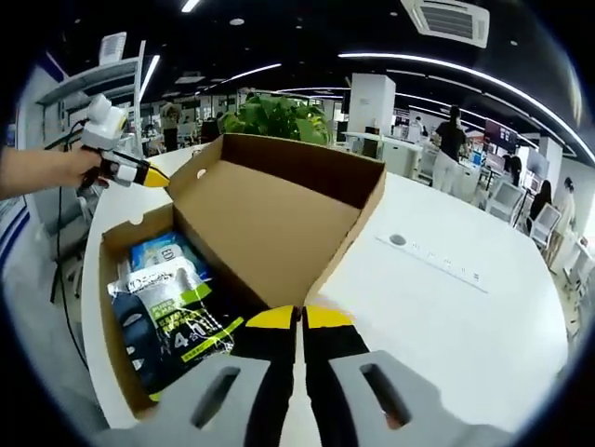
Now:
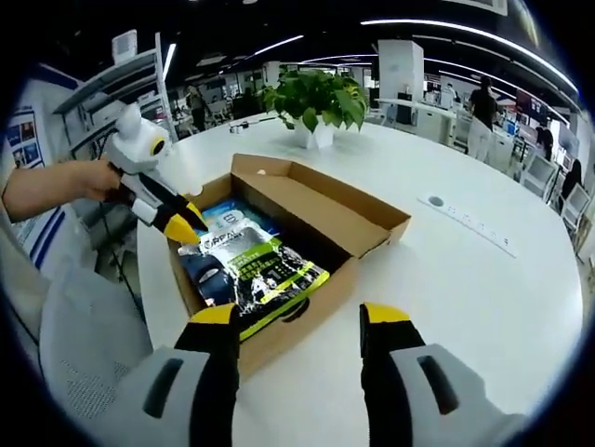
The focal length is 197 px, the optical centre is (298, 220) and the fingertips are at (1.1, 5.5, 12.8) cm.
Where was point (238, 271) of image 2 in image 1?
[161, 320]
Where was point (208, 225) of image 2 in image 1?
[145, 260]
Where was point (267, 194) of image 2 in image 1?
[202, 232]
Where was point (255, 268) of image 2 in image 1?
[178, 319]
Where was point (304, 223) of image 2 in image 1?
[231, 272]
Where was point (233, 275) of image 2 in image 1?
[156, 324]
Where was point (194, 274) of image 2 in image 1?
[119, 316]
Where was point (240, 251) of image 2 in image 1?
[167, 296]
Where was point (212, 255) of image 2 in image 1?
[138, 297]
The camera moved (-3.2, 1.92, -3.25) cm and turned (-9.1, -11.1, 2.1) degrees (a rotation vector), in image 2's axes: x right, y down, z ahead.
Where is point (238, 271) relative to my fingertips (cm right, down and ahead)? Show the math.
In image 1: (161, 320)
Lens distortion: too large to triangulate
Estimated depth ≈ 20.3 cm
Right of the camera ≈ -6.5 cm
Down from the camera ≈ 5.6 cm
From the fingertips = (right, down, depth) − fingertips = (-6.5, 5.6, 20.3) − (1.1, 5.5, 12.8) = (-7.6, 0.1, 7.5) cm
Between the fingers? no
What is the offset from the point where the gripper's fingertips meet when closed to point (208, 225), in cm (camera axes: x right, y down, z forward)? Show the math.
In image 1: (145, 260)
Lens distortion: too large to triangulate
Estimated depth ≈ 32.6 cm
Right of the camera ≈ -16.1 cm
Down from the camera ≈ 1.0 cm
From the fingertips = (right, down, depth) − fingertips = (-16.1, 1.0, 32.6) − (1.1, 5.5, 12.8) = (-17.2, -4.5, 19.8) cm
Between the fingers? no
